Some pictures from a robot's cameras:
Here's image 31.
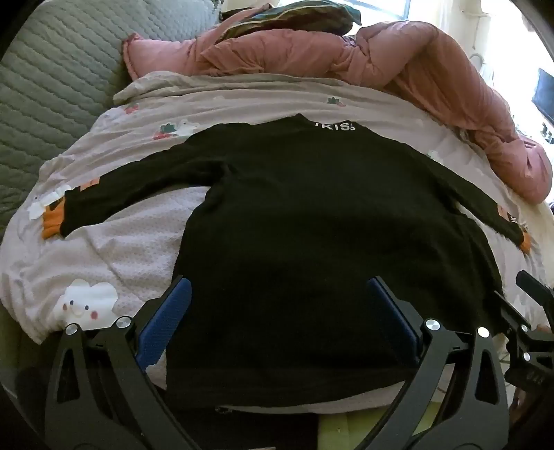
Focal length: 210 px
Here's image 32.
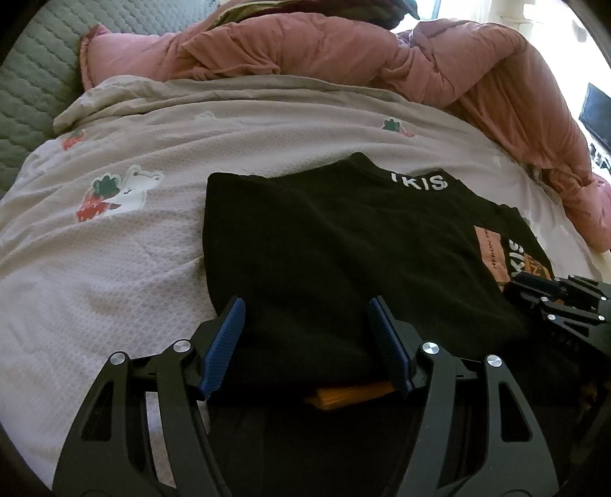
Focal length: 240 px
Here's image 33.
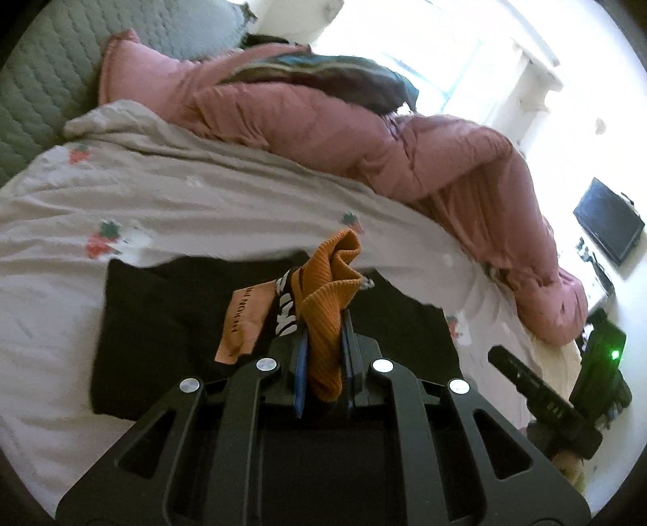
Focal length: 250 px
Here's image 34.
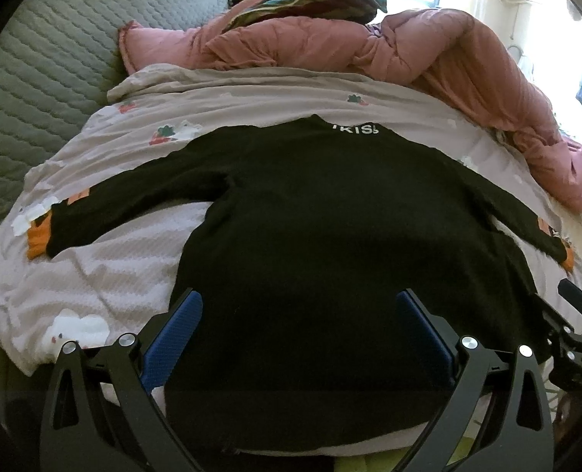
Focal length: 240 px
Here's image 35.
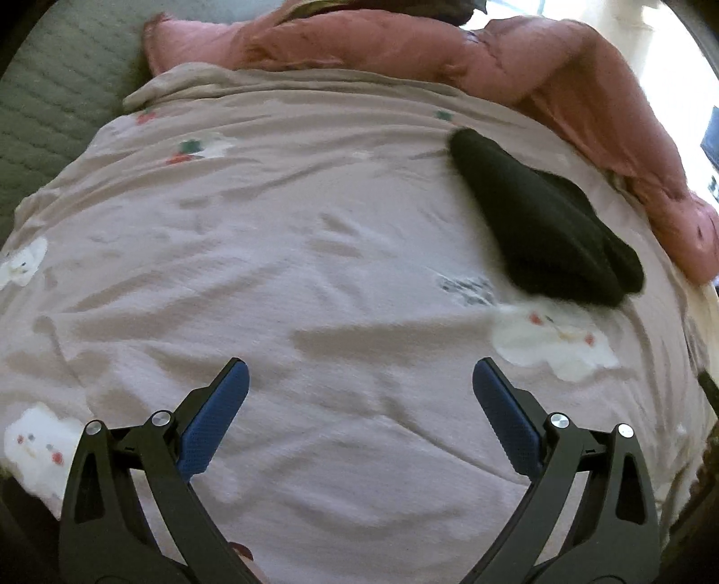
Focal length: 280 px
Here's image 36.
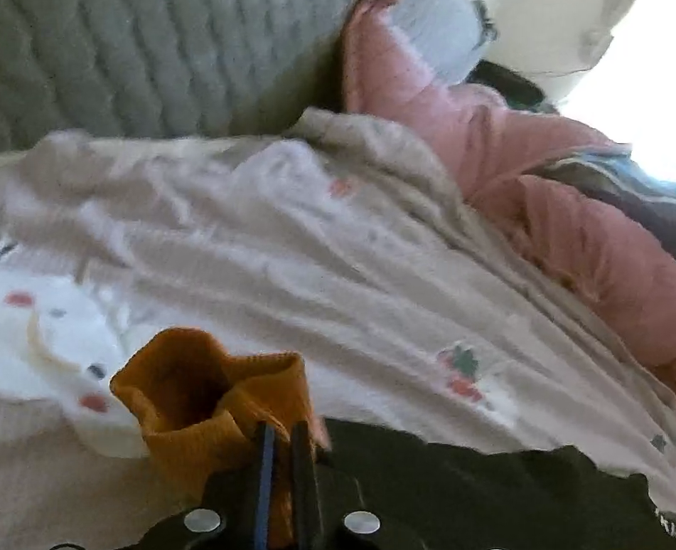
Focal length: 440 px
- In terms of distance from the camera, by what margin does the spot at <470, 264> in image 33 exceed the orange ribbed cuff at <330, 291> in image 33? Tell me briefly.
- I'd say 52.6 centimeters.
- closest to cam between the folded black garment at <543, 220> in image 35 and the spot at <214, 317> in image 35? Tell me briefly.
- Looks like the spot at <214, 317> in image 35.
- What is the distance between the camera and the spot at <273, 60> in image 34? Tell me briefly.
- I'd estimate 50.2 centimeters.
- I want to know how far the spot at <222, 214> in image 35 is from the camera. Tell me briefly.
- Its depth is about 21.8 centimeters.
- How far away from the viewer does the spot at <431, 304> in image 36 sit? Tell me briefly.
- 38.0 centimeters or so.
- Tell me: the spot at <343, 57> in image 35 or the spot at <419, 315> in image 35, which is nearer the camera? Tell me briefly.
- The spot at <419, 315> in image 35, by the look of it.
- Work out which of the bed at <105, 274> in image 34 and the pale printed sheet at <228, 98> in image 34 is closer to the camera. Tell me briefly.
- The bed is in front.
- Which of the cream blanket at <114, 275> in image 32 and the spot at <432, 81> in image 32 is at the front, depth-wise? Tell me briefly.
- The cream blanket at <114, 275> in image 32.
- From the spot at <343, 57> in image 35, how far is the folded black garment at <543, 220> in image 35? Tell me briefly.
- Roughly 52.4 centimeters in a straight line.
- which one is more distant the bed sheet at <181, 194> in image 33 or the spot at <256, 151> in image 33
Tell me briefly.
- Probably the spot at <256, 151> in image 33.
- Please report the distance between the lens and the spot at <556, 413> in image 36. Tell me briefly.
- Somewhere near 37.8 centimeters.
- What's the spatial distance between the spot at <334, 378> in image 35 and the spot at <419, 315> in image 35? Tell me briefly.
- Best guess: 6.8 centimeters.
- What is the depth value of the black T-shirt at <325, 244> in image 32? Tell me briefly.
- Roughly 14.4 centimeters.
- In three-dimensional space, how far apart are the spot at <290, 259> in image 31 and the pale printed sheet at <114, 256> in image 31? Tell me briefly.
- Somewhere around 18.0 centimeters.
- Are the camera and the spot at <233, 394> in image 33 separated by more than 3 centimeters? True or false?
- true
